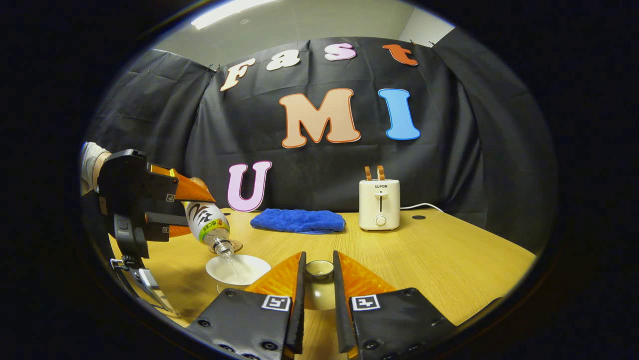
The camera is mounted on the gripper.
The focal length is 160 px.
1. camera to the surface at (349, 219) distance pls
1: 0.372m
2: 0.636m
2: 0.636m
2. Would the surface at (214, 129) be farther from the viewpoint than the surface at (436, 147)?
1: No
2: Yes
2: Yes
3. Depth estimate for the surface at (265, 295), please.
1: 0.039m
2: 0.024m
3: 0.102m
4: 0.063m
4: 0.063m
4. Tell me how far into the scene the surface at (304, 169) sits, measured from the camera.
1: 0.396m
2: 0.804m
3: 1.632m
2: 0.804m
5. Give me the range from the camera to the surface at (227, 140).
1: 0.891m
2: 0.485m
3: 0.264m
1: 0.891m
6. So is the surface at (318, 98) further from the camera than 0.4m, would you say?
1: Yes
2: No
1: Yes
